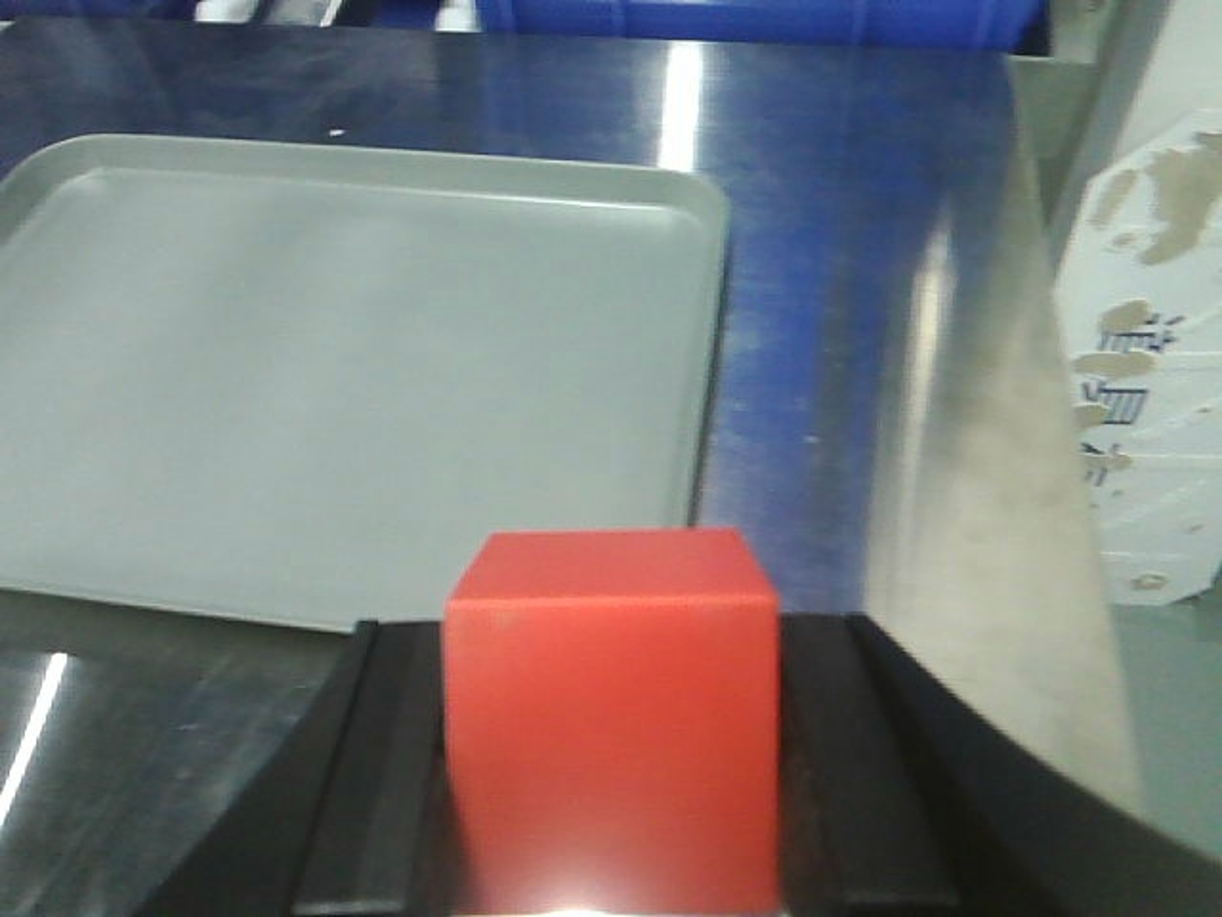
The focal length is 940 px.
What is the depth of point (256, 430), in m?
0.342
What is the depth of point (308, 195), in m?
0.426
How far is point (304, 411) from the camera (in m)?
0.347
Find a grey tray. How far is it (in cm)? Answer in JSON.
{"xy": [344, 363], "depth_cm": 36.1}
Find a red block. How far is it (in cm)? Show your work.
Position in the image: (611, 715)
Edge pixels: (446, 725), (780, 722)
Apparent size = √((780 − 446)² + (725 − 722)²) = 334 px
Actual size ≈ 3.3 cm
Depth = focal length × actual size / apparent size = 940 × 3.3 / 334 = 9.3 cm
